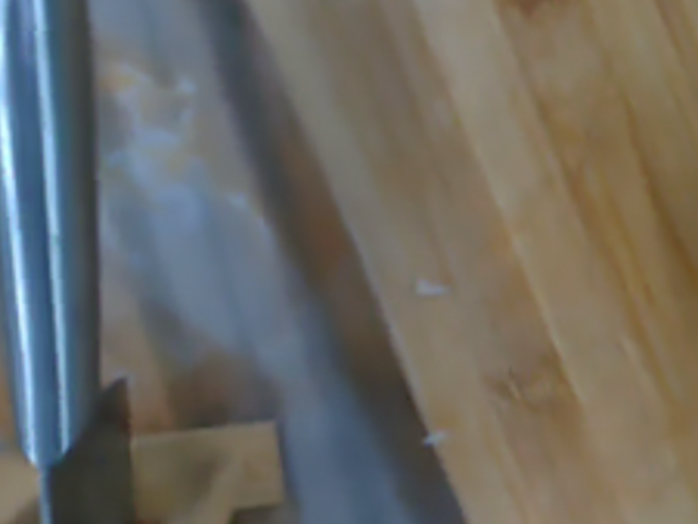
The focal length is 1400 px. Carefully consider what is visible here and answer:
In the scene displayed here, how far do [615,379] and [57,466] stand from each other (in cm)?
15.2

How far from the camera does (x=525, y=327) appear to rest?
1.198ft

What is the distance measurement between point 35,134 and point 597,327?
15.7 centimetres

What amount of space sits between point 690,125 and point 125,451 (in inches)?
6.60

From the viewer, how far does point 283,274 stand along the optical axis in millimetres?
383

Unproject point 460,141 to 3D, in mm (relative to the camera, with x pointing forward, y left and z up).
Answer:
(365, -29, 31)

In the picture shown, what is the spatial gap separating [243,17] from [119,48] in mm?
35

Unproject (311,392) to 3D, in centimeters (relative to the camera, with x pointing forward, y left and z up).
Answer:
(38.3, 1.0, -3.6)

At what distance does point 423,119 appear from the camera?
0.365 meters

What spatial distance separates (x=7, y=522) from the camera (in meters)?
0.361

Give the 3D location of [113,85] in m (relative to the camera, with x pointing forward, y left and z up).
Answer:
(0.383, 0.064, 0.048)

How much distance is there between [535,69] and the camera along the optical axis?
36.5 centimetres

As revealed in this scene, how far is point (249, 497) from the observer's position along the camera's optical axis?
374 mm

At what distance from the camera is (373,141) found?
1.200 ft

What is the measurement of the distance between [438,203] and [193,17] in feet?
0.276

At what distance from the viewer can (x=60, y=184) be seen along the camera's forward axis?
0.936 feet

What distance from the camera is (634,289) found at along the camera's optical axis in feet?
1.196

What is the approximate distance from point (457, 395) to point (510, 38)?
0.093 metres
